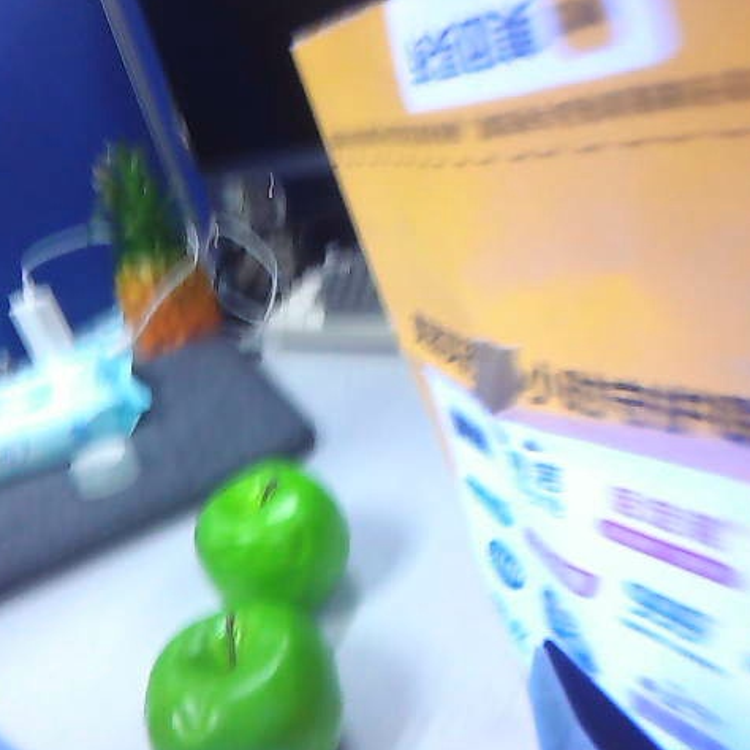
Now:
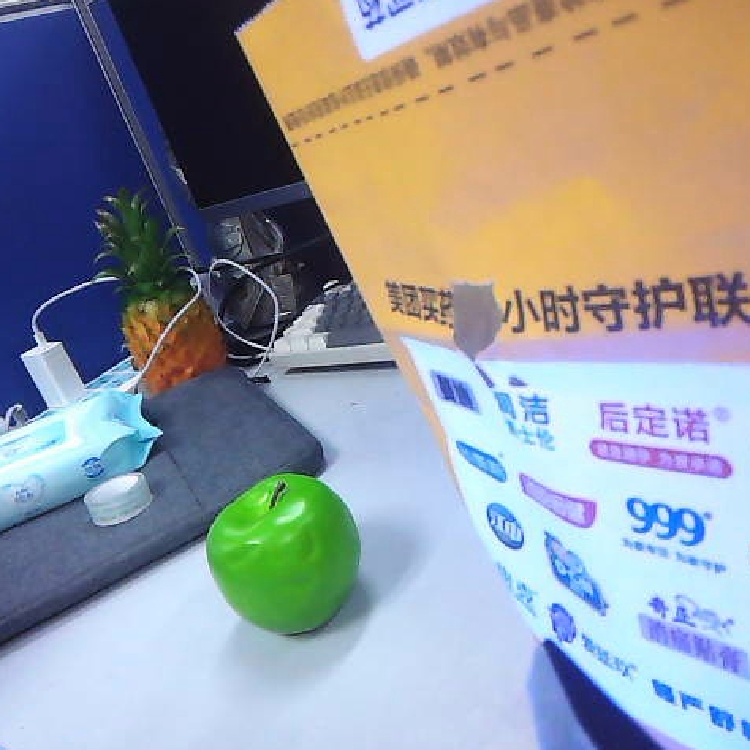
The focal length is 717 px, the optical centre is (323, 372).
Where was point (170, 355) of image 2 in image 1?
[162, 322]
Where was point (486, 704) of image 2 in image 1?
[467, 716]
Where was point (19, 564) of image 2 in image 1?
[1, 529]
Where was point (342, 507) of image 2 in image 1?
[333, 506]
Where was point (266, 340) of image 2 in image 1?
[261, 315]
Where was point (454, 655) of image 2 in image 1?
[438, 662]
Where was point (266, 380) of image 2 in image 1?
[259, 357]
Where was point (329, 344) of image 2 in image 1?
[327, 325]
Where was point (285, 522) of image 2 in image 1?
[276, 522]
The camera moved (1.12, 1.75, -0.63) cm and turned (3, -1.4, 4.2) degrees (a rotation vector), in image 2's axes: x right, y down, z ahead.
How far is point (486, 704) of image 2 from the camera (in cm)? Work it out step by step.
Same point in image 1: (467, 716)
Lens distortion: small
With the camera's turn undone = (467, 716) rotated by (-3, 1.4, -4.2) degrees = (517, 753)
Disparity in y = 753 − 704 = 49 px
Pixels from centre = 753 − 372 = 381 px
Depth = (focal length × move down − pixels from centre × move ahead) / disparity = (717 × 1.75 − 381 × (-0.63)) / 49 = (1254.75 − (-240.03)) / 49 = 1494.78 / 49 = 30.5 cm
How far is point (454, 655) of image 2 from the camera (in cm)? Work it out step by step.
Same point in image 1: (438, 662)
Lens distortion: small
With the camera's turn undone = (438, 662) rotated by (-3, 1.4, -4.2) degrees = (482, 698)
Disparity in y = 698 − 655 = 43 px
Pixels from centre = 698 − 372 = 326 px
Depth = (focal length × move down − pixels from centre × move ahead) / disparity = (717 × 1.75 − 326 × (-0.63)) / 43 = (1254.75 − (-205.38)) / 43 = 1460.13 / 43 = 34.0 cm
